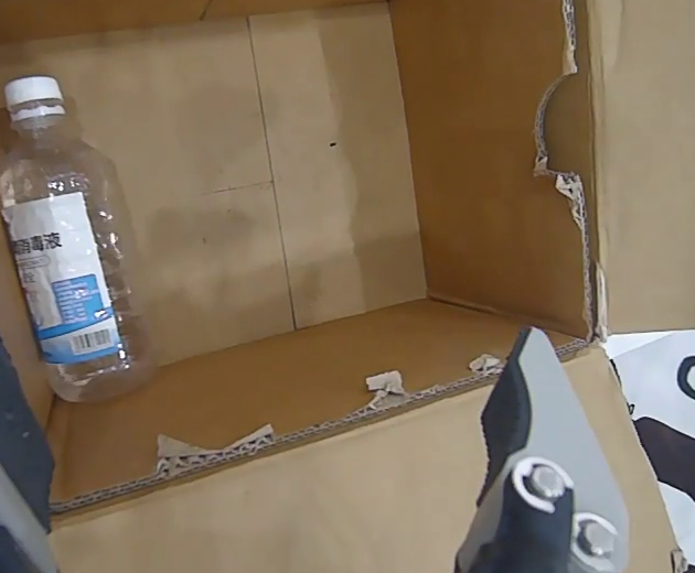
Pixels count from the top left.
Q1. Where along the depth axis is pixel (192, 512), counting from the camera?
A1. 0.208 m

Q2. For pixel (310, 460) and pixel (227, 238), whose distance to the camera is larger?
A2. pixel (227, 238)

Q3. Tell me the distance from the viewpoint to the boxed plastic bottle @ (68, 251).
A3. 0.266 m

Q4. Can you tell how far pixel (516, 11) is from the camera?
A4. 0.301 m

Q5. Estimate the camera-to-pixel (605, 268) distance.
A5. 0.299 m

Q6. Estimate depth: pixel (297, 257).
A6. 0.388 m

